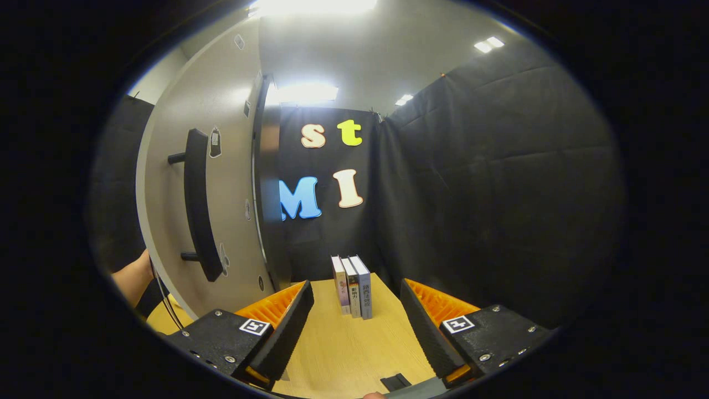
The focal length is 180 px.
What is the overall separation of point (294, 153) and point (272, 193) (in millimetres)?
726

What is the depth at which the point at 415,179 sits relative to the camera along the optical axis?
97.9cm

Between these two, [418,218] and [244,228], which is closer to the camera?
[244,228]

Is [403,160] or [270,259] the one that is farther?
[403,160]

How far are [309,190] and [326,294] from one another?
729 mm

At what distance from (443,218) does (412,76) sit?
2763mm

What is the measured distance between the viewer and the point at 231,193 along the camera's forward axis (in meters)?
0.255

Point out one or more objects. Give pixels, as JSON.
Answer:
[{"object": "wooden table", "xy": [348, 343]}]

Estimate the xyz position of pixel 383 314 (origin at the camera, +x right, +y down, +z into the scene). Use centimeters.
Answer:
(10.3, 46.4, 52.8)

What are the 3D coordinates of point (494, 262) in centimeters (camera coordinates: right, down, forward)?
(55.2, 26.4, 50.1)

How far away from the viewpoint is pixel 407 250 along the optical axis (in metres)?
0.995

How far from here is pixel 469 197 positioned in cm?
63.7

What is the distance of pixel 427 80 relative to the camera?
6.874ft

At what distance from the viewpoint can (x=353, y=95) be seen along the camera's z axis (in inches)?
105.00

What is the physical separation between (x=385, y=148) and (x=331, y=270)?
103.8 cm

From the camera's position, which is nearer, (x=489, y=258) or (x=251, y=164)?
(x=251, y=164)

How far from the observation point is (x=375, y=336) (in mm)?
412

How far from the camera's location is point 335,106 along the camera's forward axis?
1346 millimetres
